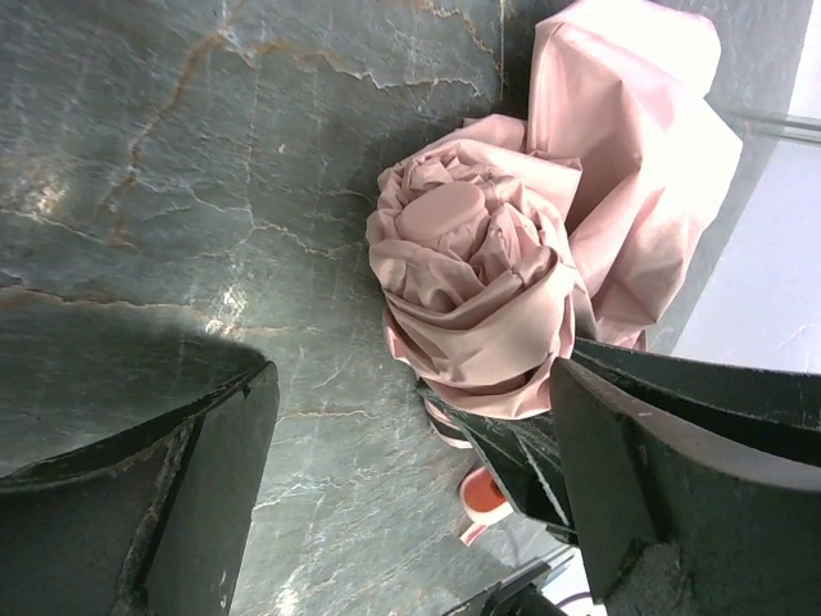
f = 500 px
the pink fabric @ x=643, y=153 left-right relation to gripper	Right
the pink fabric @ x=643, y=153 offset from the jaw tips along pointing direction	6 centimeters
